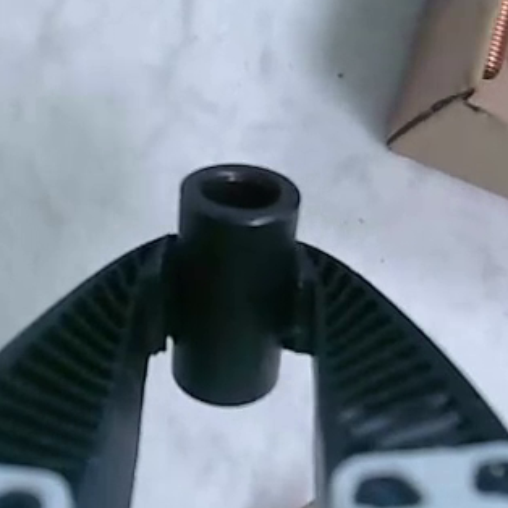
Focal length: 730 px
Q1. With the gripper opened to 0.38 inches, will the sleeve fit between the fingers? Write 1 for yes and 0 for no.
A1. 0

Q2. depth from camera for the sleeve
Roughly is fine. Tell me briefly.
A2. From the viewpoint of this photo, the sleeve is 5 inches away.

